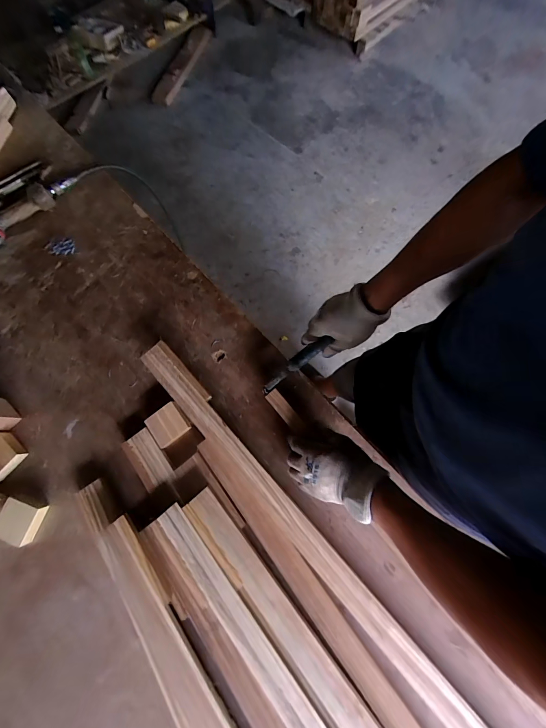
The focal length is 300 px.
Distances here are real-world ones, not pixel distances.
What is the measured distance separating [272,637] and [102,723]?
275 mm

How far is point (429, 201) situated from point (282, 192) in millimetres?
678

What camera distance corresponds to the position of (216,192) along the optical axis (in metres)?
1.418

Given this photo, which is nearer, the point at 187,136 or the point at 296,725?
the point at 296,725

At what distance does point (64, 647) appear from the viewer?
0.499m

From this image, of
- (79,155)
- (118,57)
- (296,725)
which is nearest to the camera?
(296,725)

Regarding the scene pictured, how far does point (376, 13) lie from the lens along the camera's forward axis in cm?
124.0

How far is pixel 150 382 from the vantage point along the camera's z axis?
0.602 m

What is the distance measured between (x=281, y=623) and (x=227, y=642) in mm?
88

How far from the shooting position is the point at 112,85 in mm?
1382

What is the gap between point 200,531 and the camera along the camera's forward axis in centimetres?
50.7

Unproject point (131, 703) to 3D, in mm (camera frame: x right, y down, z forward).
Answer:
(-212, 493, 494)

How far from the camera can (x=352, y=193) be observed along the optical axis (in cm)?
142.3

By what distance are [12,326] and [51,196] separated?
1.017ft

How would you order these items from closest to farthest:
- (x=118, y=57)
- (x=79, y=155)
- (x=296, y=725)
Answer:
(x=296, y=725) → (x=79, y=155) → (x=118, y=57)

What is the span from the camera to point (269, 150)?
143.3 centimetres

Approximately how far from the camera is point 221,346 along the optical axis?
0.610 m

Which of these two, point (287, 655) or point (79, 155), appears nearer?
point (287, 655)

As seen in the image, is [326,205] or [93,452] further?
[326,205]

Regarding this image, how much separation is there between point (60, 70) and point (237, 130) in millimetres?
878

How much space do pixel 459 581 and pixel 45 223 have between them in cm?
96.7

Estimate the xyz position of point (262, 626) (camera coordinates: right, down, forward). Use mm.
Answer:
(-19, 374, 486)

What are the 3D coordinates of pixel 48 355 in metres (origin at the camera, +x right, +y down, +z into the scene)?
(-0.463, -0.024, 0.596)
